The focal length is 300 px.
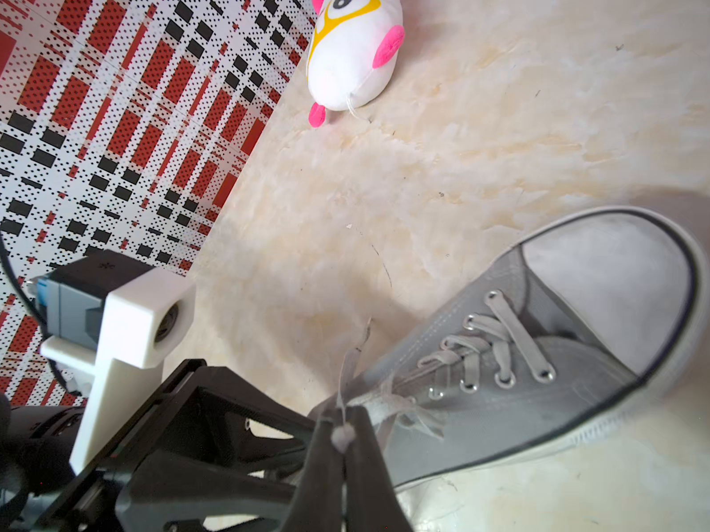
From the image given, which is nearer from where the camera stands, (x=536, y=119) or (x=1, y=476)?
(x=1, y=476)

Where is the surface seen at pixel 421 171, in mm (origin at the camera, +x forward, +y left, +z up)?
(274, -60, 81)

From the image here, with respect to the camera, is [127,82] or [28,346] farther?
[28,346]

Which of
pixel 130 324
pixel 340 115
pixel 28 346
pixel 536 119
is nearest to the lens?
pixel 130 324

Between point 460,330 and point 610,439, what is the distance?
0.08 metres

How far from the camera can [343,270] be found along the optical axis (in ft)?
0.97

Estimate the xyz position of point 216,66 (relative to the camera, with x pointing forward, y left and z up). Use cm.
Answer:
(50.1, 24.2, 32.4)

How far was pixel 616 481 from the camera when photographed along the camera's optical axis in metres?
0.15

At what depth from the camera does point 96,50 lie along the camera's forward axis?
15.92 inches

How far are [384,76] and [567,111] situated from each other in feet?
0.59

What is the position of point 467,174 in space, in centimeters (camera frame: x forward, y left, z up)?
(24.4, -9.0, 6.9)

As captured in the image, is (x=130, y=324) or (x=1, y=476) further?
(x=1, y=476)

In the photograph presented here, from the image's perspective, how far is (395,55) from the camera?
308 millimetres

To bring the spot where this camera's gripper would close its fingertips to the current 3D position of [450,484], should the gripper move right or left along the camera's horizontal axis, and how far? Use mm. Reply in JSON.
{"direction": "right", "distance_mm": 62}

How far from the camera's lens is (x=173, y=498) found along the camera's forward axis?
0.399 ft

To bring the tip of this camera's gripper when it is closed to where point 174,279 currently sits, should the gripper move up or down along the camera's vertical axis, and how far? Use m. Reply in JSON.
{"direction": "up", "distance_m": 0.044}

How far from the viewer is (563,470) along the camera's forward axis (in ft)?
0.52

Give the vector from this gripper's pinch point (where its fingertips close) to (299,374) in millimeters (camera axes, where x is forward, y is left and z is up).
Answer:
(193, 50, -49)

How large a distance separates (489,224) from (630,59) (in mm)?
127

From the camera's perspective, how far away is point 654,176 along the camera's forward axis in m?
0.17

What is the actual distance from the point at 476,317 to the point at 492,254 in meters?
0.07

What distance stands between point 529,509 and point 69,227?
653mm

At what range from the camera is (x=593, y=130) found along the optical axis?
198 mm

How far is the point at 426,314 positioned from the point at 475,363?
7.8 centimetres

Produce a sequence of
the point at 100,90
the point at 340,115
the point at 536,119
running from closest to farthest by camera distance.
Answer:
the point at 536,119, the point at 340,115, the point at 100,90

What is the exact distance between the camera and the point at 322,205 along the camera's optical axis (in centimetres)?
34.9

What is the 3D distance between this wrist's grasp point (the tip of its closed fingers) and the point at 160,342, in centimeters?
8.9
